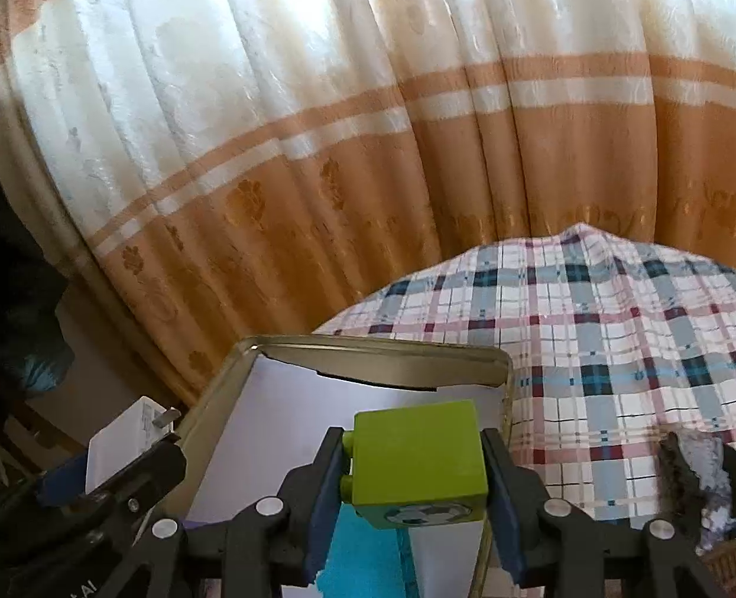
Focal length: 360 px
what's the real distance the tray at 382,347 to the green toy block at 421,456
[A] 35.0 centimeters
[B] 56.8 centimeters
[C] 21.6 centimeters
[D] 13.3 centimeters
[D] 13.3 centimeters

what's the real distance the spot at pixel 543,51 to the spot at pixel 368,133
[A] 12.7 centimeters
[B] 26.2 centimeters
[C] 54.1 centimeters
[B] 26.2 centimeters

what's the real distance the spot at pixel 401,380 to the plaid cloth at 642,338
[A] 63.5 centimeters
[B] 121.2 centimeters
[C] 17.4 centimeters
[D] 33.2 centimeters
[C] 17.4 centimeters

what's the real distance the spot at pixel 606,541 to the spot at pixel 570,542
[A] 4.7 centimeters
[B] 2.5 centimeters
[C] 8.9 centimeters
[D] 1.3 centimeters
[D] 1.3 centimeters

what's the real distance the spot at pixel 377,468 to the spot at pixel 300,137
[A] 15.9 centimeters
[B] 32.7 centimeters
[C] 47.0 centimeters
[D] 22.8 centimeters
[C] 47.0 centimeters

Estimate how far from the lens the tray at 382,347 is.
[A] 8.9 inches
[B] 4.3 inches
[A] 8.9 inches

